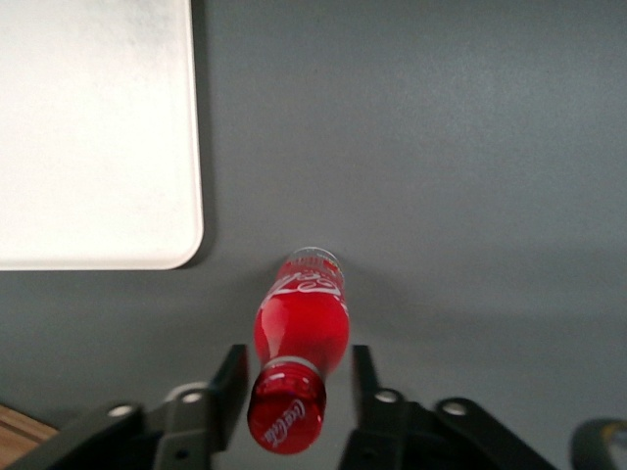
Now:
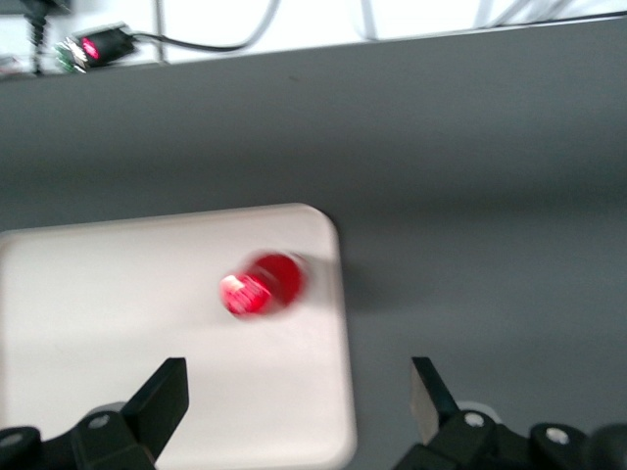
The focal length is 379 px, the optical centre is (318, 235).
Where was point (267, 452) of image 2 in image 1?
[100, 249]
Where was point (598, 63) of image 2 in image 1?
out of view
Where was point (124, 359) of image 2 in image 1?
out of view
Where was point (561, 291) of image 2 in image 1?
[501, 63]
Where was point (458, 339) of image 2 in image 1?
[355, 119]
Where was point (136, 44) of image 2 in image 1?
out of view
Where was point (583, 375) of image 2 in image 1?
[509, 179]
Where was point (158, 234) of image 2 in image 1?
out of view
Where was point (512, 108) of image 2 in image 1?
out of view
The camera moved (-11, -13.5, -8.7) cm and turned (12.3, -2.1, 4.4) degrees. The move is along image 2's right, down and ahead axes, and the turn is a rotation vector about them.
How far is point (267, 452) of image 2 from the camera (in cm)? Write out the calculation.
In image 1: (100, 249)
Lens distortion: small
Corrected for the turn = (100, 249) rotated by (-12.3, 2.1, -4.4) degrees = (116, 348)
Parallax in x = 116 - 267 = -151 px
Pixels from centre = 116 - 318 = -202 px
Depth = (focal length * move right - pixels from centre * move ahead) / parallax = (379 * (-11) - (-202) * (-8.7)) / (-151) = (-4169 - 1757.4) / (-151) = -5926.4 / (-151) = 39.2 cm
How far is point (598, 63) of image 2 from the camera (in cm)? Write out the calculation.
In image 1: out of view, so can't triangulate
Depth ≈ 39.9 cm
